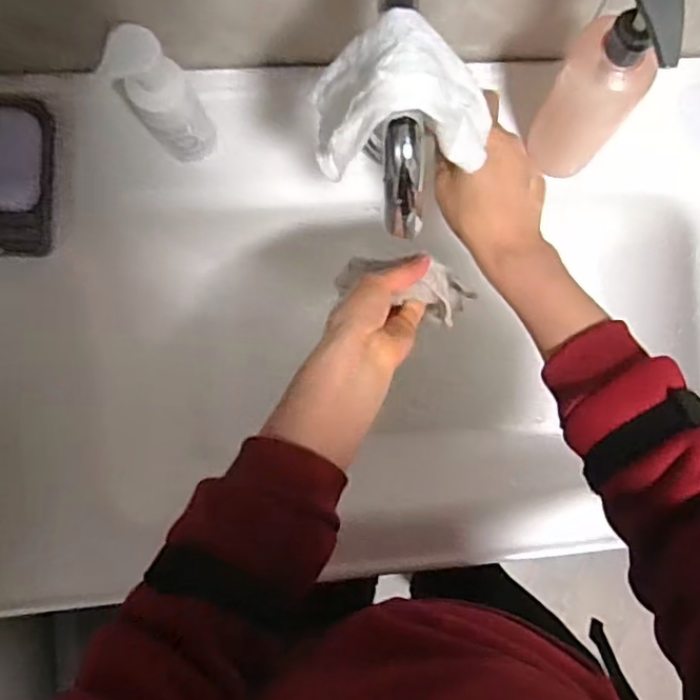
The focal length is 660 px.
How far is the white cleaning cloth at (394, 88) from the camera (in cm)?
39.1
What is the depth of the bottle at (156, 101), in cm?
52.6
